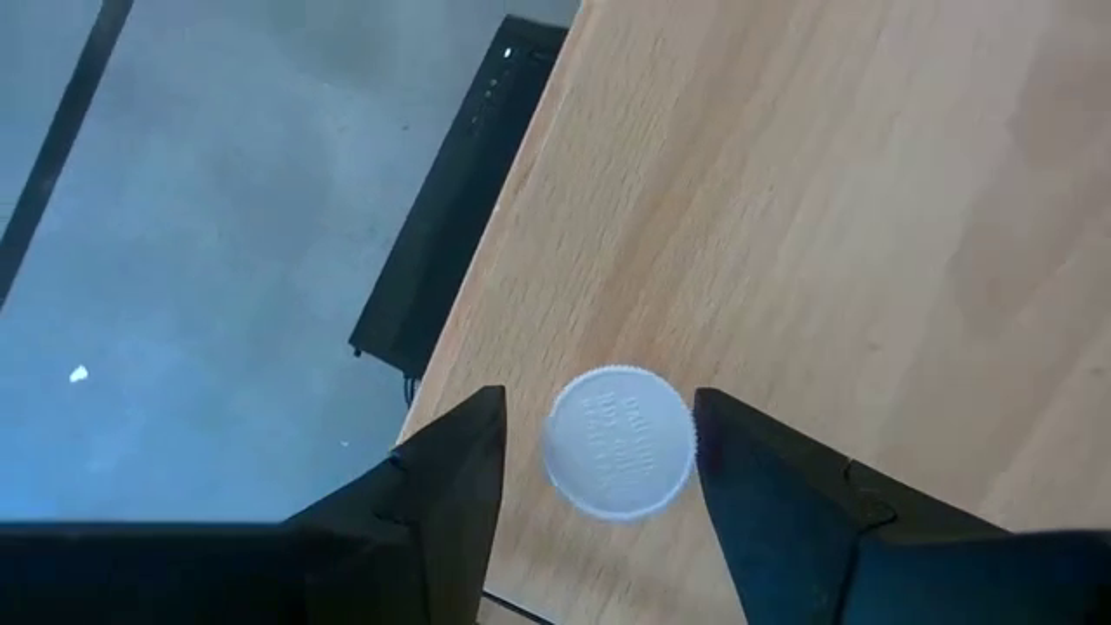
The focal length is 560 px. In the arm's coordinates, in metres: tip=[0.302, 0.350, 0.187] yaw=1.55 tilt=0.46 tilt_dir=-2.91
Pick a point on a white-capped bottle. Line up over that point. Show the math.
White-capped bottle: at (620, 443)
Going straight down, the gripper lands at: (610, 415)
Error right in the picture ~ 0.002 m
Error up in the picture ~ -0.002 m
Picture right, in the arm's axes = (cos(yaw), sin(yaw)) = (cos(1.55), sin(1.55)) = (0.021, 1.000)
Picture up, in the arm's axes = (-sin(yaw), cos(yaw)) = (-1.000, 0.021)
Move = error right * picture right + error up * picture up = 0.002 * (0.021, 1.000) + (-0.002) * (-1.000, 0.021) = (0.002, 0.002) m
New position = tip + move = (0.302, 0.350) + (0.002, 0.002) = (0.304, 0.352) m
Length of the move = sqrt(0.002**2 + 0.002**2) = 0.003 m
Lined up before moving (within 0.02 m)? 0.003 < 0.02, so yes
